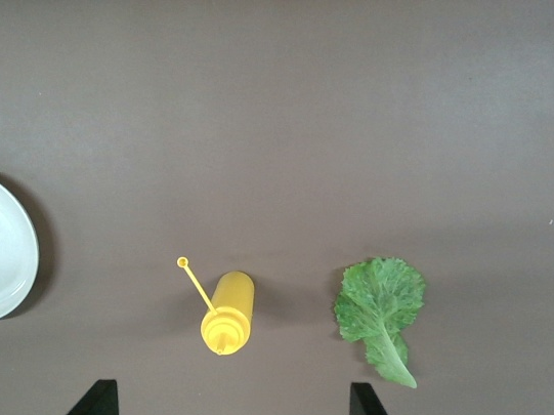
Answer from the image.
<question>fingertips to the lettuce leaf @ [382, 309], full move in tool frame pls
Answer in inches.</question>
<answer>right by 6.4 / down by 2.2 / forward by 12.8</answer>
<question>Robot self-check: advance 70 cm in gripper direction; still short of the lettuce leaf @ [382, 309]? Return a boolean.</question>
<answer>False</answer>
